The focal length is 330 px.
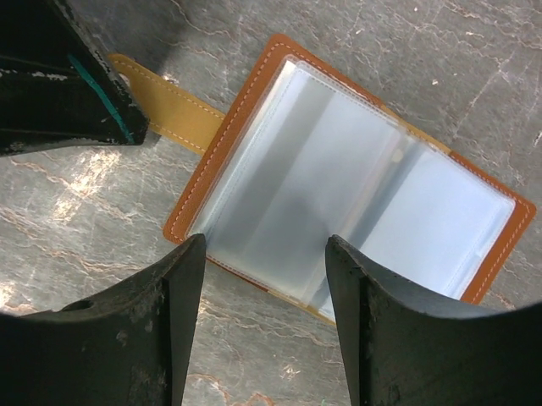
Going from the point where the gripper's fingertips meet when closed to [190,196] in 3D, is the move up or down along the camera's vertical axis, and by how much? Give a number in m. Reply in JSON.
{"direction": "up", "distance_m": 0.021}

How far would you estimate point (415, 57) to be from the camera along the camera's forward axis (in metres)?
0.15

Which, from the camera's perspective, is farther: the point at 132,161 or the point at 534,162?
the point at 534,162

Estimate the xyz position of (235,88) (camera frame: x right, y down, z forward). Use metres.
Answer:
(-0.015, -0.051, 0.147)

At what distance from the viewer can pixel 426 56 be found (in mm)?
155

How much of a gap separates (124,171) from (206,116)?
0.144 feet

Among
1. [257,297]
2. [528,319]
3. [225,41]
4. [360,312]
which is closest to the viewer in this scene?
[528,319]

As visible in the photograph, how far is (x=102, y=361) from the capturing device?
0.06 metres

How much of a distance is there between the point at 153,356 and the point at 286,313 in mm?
97

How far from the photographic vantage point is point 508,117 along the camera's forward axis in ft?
0.54

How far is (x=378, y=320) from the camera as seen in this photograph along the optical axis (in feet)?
0.26

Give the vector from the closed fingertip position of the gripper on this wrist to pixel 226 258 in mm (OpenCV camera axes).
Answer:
(-18, 8, 8)

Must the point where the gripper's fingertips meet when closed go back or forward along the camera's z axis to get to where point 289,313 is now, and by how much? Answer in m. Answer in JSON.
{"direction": "forward", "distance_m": 0.020}

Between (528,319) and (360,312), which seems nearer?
(528,319)

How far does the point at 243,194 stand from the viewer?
15.1cm

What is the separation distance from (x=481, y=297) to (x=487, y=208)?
0.172 feet

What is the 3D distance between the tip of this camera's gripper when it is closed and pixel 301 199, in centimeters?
2.6

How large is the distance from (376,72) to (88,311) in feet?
0.48

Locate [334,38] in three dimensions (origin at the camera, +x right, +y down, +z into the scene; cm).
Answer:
(2.9, -7.5, 14.8)

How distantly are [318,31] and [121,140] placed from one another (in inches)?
3.82

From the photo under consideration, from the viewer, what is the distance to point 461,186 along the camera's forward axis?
6.26 inches

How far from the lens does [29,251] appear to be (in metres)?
0.15

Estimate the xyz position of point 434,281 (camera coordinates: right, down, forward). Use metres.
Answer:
(0.083, 0.039, 0.166)

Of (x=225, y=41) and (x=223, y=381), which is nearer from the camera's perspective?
(x=225, y=41)

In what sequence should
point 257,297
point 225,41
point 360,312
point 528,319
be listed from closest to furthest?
point 528,319
point 360,312
point 225,41
point 257,297

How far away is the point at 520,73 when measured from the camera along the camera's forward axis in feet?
0.53

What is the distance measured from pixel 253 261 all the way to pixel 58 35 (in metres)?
0.11
